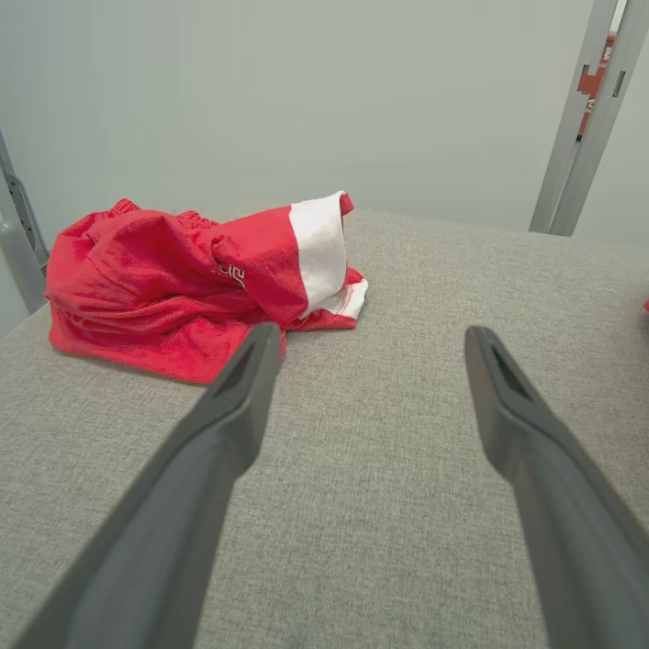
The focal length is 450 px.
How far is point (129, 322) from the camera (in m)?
0.256
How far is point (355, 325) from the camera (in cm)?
29.2
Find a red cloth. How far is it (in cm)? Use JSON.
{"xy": [168, 281], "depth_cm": 26.0}
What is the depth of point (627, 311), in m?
0.328
